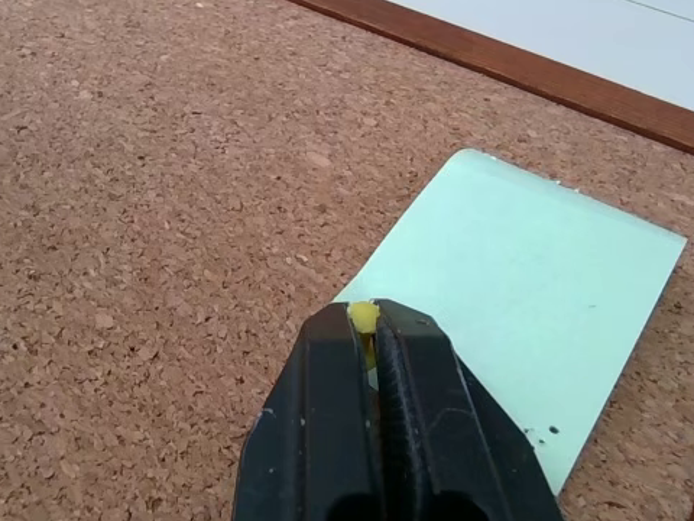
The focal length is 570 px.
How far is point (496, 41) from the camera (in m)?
0.177
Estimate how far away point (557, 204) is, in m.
0.127
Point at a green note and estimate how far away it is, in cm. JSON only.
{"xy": [544, 280], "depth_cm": 11.4}
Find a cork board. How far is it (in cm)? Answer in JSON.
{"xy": [145, 159], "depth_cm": 13.7}
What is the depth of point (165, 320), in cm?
10.9
